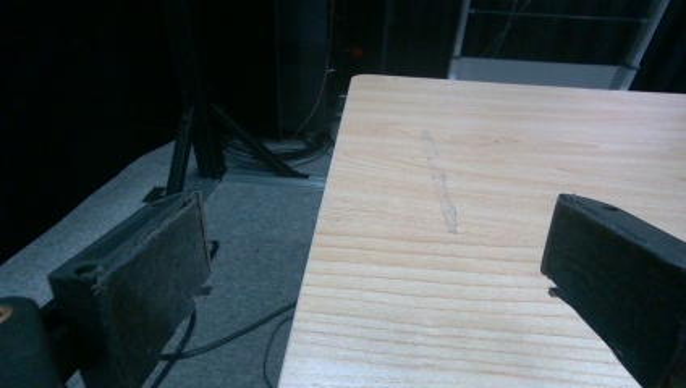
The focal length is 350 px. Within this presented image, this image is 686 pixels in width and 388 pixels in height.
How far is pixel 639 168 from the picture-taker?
0.264 m

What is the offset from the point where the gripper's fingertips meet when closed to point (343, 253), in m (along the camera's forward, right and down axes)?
(0.064, -0.009, 0.022)

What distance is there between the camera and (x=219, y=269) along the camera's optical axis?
0.796 m

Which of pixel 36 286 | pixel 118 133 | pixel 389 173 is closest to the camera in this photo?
pixel 389 173

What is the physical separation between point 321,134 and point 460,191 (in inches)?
36.03

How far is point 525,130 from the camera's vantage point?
31.5 cm

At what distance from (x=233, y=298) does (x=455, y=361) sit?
0.675m

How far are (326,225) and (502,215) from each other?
105 mm

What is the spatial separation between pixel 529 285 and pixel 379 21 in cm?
103.5

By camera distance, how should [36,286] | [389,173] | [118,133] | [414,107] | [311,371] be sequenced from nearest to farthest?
[311,371] < [389,173] < [414,107] < [36,286] < [118,133]

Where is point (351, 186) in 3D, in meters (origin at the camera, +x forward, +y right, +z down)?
(0.229, 0.006, -0.005)

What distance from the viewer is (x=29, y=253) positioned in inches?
30.59

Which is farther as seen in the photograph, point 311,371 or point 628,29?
point 628,29

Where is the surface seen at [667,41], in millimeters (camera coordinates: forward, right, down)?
(998, 925, -438)

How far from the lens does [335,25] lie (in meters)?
0.983

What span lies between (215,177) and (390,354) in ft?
3.165

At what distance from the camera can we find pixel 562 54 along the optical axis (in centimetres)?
101.9

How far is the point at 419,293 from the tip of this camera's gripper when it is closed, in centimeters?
6.3

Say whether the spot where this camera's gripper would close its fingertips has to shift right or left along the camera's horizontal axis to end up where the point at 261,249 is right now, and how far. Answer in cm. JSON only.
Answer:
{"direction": "left", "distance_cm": 20.7}

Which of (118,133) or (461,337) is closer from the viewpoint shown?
(461,337)

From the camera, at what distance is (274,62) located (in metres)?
1.001

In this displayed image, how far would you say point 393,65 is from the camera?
1.075 metres

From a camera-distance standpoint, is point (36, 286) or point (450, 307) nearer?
point (450, 307)

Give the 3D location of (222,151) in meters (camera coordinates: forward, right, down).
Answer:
(1.009, -0.347, -0.124)

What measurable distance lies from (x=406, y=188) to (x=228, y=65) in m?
0.947

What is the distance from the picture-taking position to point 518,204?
0.219m

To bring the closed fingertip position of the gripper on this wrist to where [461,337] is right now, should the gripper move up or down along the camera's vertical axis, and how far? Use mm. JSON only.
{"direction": "down", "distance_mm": 50}
